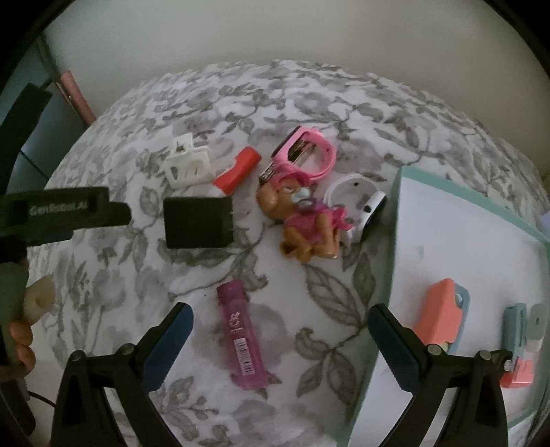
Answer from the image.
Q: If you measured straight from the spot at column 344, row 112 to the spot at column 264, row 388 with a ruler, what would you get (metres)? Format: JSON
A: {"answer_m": 0.310}
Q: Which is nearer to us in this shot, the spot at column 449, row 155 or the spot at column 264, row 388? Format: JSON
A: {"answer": "spot at column 264, row 388"}
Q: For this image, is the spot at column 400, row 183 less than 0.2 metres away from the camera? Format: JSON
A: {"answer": true}
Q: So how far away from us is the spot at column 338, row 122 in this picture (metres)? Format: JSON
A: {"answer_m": 0.223}
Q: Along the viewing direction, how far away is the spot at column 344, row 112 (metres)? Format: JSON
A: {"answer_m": 0.231}
